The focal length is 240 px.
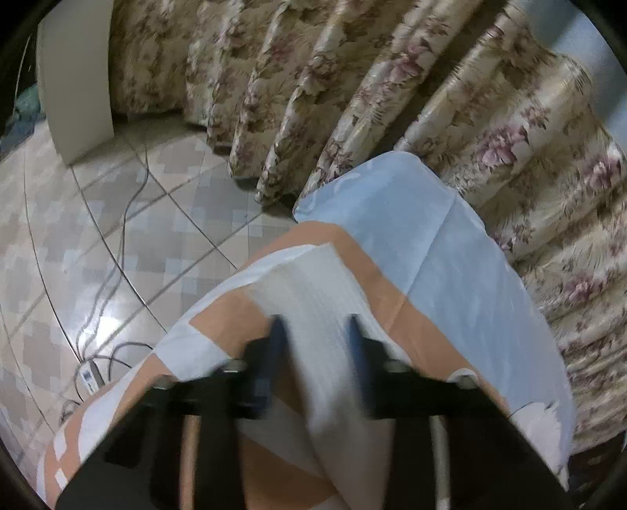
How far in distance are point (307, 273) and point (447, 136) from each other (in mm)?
508

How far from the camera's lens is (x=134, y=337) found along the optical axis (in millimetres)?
516

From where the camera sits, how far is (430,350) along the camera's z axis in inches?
6.05

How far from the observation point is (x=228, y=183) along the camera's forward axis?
2.828 feet

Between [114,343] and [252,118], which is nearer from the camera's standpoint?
[114,343]

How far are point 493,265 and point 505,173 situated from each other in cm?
25.4

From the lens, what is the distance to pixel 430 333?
0.161m

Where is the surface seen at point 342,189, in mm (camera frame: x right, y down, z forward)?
(26, -63, 215)

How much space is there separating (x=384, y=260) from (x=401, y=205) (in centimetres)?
7.0

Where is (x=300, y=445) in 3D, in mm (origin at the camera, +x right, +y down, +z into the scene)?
(-7, 93, 93)

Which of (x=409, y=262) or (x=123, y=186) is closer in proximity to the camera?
(x=409, y=262)

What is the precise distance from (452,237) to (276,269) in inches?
7.56

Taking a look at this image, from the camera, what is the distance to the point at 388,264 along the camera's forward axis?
17.1 centimetres

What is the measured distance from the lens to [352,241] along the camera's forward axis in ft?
0.546

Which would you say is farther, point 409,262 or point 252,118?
point 252,118

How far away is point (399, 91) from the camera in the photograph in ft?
1.241

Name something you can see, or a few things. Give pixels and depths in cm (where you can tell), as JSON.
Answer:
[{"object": "tiled floor", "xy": [118, 235], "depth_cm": 60.6}, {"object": "power strip", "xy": [88, 379]}, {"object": "pale panel", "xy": [75, 86]}]

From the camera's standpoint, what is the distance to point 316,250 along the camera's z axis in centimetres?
14.9
